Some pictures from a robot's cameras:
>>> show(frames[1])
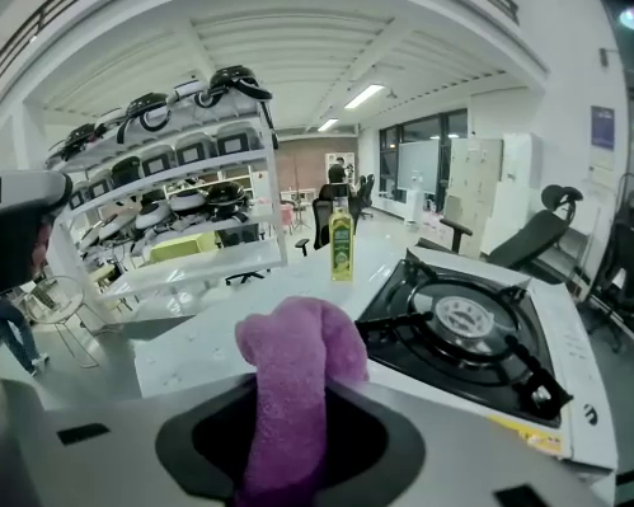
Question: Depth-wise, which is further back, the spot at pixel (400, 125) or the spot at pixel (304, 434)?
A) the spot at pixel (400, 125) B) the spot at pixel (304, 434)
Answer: A

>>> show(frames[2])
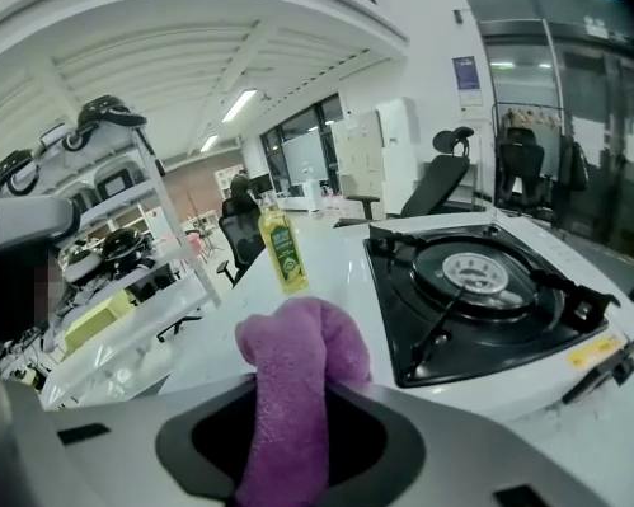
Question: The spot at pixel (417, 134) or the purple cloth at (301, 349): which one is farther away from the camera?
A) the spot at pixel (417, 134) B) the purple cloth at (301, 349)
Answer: A

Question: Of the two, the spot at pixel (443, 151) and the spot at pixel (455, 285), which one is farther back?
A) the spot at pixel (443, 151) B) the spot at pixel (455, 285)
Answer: A

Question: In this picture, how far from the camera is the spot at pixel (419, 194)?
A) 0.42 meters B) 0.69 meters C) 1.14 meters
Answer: C

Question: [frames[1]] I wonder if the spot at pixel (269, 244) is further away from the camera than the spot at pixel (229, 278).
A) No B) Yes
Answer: A

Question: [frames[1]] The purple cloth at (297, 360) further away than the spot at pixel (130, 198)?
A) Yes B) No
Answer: B

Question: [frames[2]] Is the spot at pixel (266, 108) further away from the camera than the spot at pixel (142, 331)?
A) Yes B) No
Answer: A

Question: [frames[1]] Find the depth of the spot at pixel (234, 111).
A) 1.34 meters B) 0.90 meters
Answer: A

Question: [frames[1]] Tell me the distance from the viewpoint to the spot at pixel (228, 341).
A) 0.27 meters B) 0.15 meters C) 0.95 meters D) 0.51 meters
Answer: A

